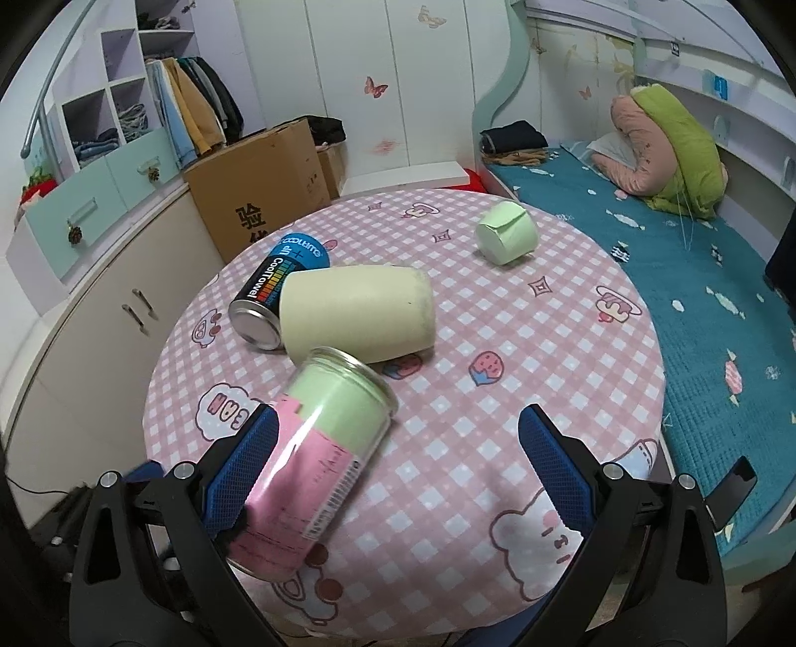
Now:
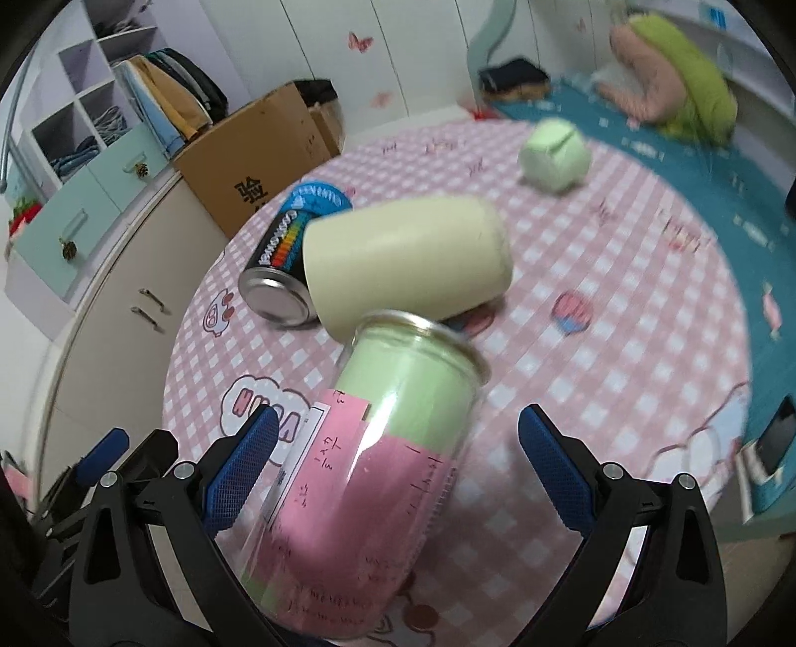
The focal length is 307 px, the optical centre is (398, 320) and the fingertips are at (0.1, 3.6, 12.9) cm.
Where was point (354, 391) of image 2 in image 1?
[297, 397]
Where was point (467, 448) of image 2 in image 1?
[381, 460]
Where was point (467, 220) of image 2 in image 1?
[403, 289]
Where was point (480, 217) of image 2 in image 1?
[413, 288]
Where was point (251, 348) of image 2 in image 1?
[231, 362]
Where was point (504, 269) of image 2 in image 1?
[427, 331]
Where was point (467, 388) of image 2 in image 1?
[379, 412]
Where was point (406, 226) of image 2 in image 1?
[357, 287]
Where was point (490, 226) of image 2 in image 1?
[420, 296]
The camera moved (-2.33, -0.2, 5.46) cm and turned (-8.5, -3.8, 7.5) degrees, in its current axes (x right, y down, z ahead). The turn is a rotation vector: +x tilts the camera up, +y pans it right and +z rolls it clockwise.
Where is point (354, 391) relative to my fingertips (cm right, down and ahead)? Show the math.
Same point in image 1: (297, 397)
Lens distortion: too large to triangulate
Estimated depth ≈ 10.8 cm
Right of the camera = (x - centre x) × depth / focal length = (354 - 398) × 10.8 / 307 = -1.5 cm
Down from the camera = (y - centre y) × depth / focal length = (391 - 320) × 10.8 / 307 = 2.5 cm
From the fingertips = (right, down, depth) - fingertips = (-1.5, 2.5, 10.8) - (0.1, 3.6, 12.9) = (-1.6, -1.1, -2.1) cm
Between the fingers? maybe
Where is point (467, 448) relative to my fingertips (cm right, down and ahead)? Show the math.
Same point in image 1: (381, 460)
Lens distortion: too large to triangulate
Estimated depth ≈ 14.6 cm
Right of the camera ≈ 3.6 cm
Down from the camera ≈ 6.6 cm
From the fingertips = (right, down, depth) - fingertips = (3.6, 6.6, 14.6) - (0.1, 3.6, 12.9) = (3.5, 3.0, 1.7) cm
Between the fingers? no
